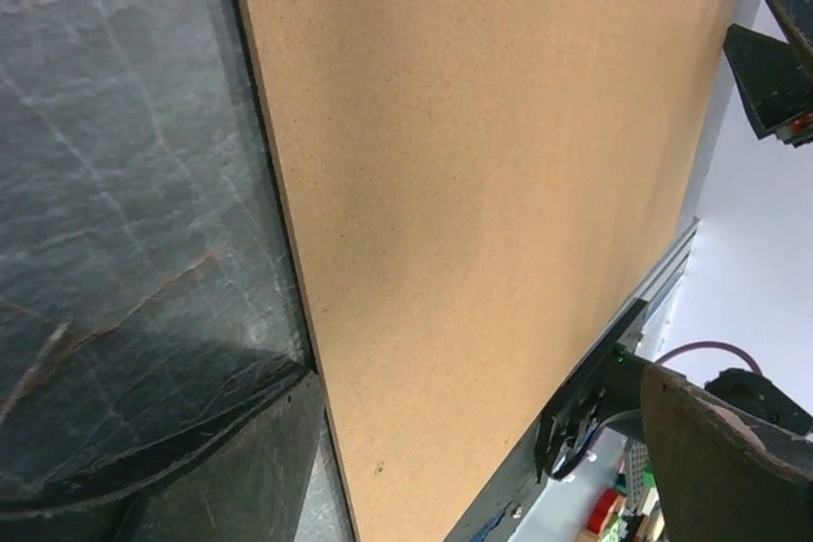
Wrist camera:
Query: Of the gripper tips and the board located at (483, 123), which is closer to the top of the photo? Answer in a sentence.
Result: The board located at (483, 123) is nearer the top of the photo than the gripper tips.
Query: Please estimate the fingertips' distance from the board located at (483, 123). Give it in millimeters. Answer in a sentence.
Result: Distance from the claw tips to the board located at (483, 123) is estimated at 83 millimeters.
